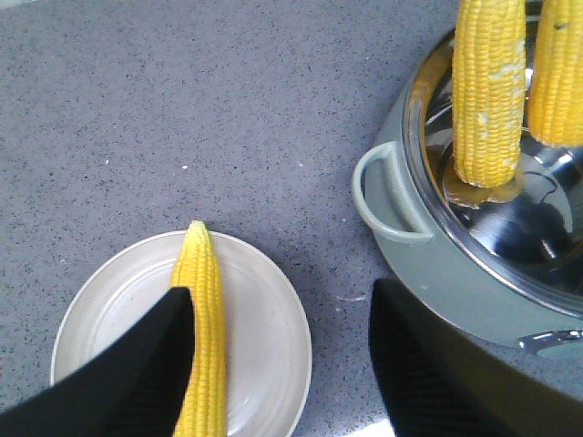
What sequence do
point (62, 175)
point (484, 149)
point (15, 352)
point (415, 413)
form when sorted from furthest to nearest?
1. point (62, 175)
2. point (15, 352)
3. point (484, 149)
4. point (415, 413)

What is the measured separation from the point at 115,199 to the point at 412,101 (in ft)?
0.908

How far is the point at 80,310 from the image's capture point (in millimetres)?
358

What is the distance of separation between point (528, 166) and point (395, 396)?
0.373 meters

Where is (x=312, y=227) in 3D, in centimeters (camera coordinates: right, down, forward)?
(3.0, 2.5, 41.3)

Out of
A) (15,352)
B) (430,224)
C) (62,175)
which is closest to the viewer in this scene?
(430,224)

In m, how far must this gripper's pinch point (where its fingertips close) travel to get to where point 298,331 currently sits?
0.251

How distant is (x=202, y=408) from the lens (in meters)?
0.312

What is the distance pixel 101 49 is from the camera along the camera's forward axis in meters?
0.486

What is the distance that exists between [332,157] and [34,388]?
32.2cm

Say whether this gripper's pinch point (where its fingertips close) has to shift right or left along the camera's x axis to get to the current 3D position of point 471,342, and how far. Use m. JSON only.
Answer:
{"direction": "right", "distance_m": 0.036}

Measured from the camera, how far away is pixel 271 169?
1.426 feet

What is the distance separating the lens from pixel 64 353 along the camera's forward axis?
0.346 meters

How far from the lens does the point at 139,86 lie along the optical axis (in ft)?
1.538

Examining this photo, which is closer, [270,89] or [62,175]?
[62,175]

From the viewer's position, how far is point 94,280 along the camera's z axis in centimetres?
36.5

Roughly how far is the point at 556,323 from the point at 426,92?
0.560 ft

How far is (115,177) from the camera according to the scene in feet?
1.409

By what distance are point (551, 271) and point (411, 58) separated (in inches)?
10.06

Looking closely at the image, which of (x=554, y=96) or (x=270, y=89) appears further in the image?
(x=270, y=89)

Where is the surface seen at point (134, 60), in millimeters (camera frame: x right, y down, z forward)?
(-156, -149, 482)

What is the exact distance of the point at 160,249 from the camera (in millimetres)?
382

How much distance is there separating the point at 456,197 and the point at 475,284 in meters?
0.126

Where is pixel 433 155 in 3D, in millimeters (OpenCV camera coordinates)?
(125, -37, 369)

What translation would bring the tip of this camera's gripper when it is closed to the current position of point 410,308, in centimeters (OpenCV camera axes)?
(2.9, -0.6, -2.1)

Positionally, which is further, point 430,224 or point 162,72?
point 162,72

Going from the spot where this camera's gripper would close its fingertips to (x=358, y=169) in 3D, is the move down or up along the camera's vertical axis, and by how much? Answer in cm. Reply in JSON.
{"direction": "up", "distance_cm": 5.0}
